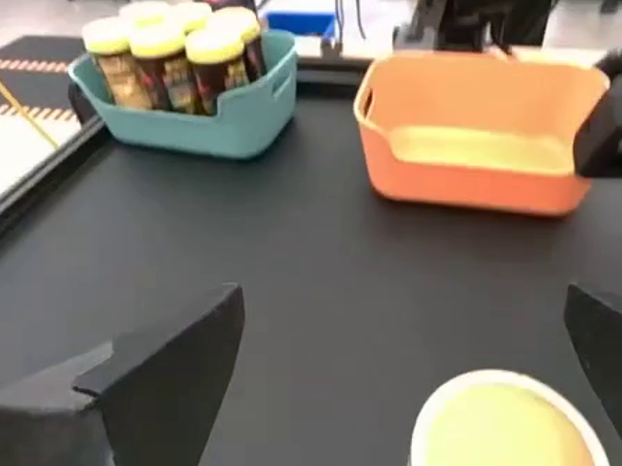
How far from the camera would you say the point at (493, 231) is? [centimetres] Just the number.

35.5

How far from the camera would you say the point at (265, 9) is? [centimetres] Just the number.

309.6

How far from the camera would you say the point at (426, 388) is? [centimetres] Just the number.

26.7

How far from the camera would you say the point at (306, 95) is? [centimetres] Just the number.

55.5

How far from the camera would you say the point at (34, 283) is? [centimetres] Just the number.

36.7

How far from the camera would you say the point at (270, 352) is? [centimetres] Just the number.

29.8

